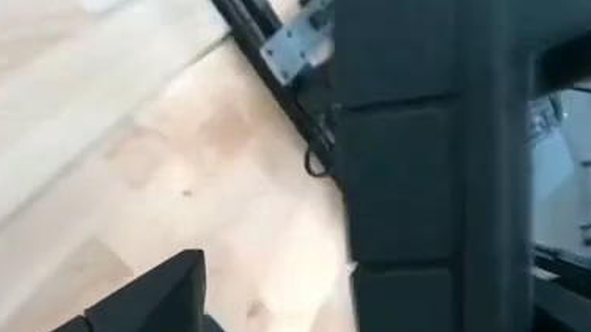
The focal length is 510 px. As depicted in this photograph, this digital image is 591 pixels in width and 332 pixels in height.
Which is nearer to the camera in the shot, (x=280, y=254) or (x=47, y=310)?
(x=47, y=310)

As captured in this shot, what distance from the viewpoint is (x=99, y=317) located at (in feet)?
0.236

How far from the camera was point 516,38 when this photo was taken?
66mm

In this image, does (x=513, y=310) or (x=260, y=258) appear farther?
(x=260, y=258)

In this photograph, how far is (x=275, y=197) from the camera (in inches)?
22.34

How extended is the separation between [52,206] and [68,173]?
0.099 feet

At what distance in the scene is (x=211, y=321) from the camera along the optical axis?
424 mm

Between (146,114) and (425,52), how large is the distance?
432 millimetres

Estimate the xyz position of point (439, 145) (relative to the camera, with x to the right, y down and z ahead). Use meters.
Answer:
(0.019, -0.003, 0.069)

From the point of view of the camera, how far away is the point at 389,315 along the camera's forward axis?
0.074 metres

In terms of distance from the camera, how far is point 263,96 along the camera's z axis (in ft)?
1.982

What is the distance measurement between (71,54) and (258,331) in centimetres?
32.6

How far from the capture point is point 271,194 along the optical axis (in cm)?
56.2

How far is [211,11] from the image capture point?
1.159ft

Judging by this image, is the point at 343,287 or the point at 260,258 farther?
the point at 343,287

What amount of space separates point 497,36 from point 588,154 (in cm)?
558.1

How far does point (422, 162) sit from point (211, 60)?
0.510 m

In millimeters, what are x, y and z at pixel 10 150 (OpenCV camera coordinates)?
(-127, -7, 224)

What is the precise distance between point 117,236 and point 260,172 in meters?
0.191

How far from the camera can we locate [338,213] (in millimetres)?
644

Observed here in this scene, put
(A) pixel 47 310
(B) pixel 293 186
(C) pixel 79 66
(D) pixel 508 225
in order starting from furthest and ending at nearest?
(B) pixel 293 186 → (A) pixel 47 310 → (C) pixel 79 66 → (D) pixel 508 225

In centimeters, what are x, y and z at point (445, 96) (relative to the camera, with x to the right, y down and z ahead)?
(2.0, -0.9, 6.8)

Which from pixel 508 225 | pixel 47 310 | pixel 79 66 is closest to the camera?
pixel 508 225
